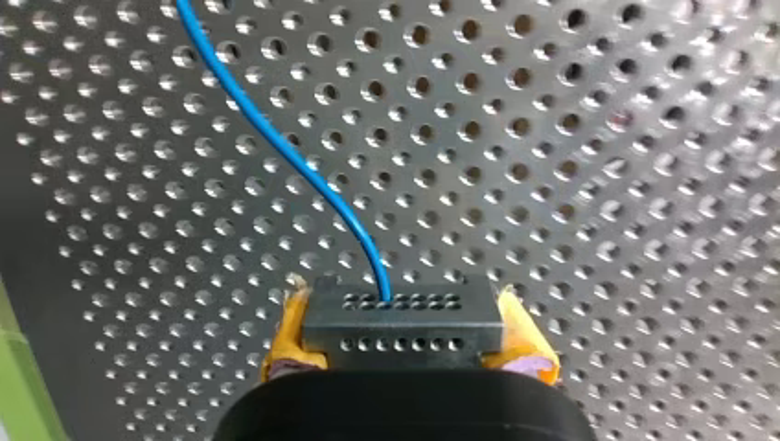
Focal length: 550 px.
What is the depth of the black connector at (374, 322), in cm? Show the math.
Physical span ~ 4.0 cm
Edges: (302, 322), (501, 322)
Apparent span = 501 - 302 = 199 px
Depth = focal length * physical span / apparent span = 550 * 4.0 / 199 = 11.1 cm
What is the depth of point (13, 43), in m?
0.25
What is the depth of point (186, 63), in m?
0.24
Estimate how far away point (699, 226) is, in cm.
24.2
